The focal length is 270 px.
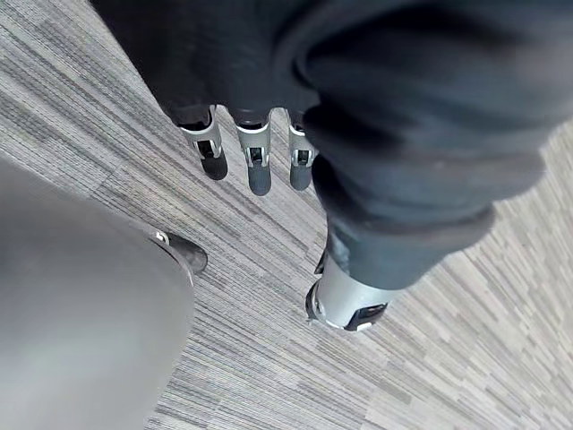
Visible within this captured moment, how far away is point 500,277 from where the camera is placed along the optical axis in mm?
1079

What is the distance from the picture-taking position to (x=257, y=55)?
0.064 metres

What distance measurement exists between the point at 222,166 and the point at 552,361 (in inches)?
75.56

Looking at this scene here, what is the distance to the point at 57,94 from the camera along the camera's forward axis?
16.93 inches

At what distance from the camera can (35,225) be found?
121 millimetres

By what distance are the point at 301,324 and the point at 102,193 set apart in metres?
0.489

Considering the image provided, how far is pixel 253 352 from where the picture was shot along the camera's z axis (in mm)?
591

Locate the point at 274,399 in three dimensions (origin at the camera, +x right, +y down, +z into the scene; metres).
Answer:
(-0.050, 0.401, 0.615)

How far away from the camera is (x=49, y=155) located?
0.426 metres

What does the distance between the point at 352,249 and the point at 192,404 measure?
2.001 feet

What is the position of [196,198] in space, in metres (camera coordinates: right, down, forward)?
(-0.197, -0.050, 0.531)

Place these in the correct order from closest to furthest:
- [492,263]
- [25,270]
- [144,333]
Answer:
[25,270], [144,333], [492,263]

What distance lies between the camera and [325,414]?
2.229 ft

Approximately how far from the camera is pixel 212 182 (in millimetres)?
545

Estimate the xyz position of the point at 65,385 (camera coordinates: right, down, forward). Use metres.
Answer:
(-0.100, 0.070, 0.115)

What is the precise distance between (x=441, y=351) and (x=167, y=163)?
97.5 centimetres

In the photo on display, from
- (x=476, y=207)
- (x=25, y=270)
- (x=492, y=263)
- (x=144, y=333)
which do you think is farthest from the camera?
(x=492, y=263)

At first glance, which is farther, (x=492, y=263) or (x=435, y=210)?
(x=492, y=263)

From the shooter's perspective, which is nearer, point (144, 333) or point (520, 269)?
point (144, 333)

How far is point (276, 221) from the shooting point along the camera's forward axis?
0.611 meters

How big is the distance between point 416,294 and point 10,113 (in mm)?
998

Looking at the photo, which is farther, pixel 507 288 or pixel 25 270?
pixel 507 288
